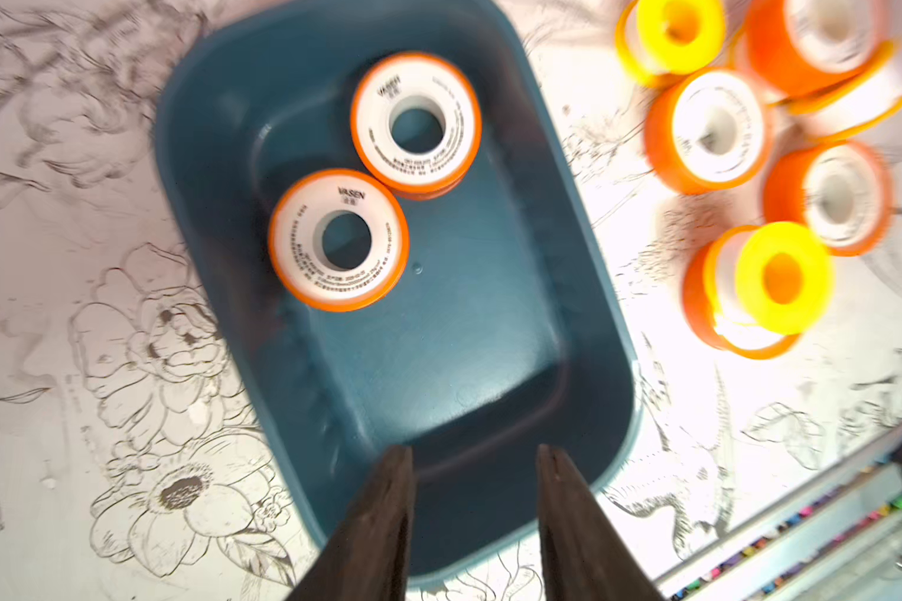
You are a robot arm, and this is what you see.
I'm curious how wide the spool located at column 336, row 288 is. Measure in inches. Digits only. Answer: 2.7
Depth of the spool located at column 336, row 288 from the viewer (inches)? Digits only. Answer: 8.2
